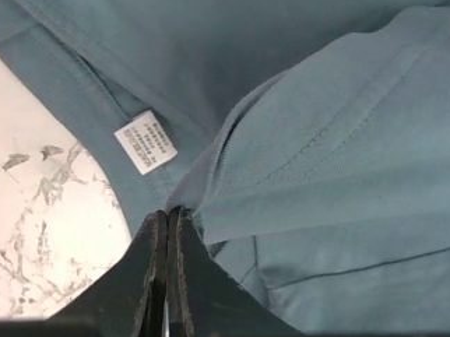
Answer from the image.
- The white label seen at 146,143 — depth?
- About 26.6 cm.
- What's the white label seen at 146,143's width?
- About 2.1 cm.
